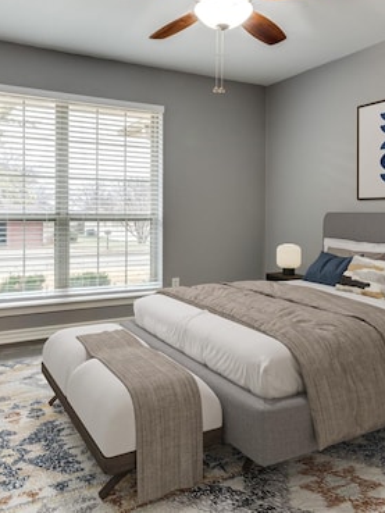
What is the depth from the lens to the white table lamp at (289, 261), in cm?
440.2
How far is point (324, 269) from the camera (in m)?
3.643
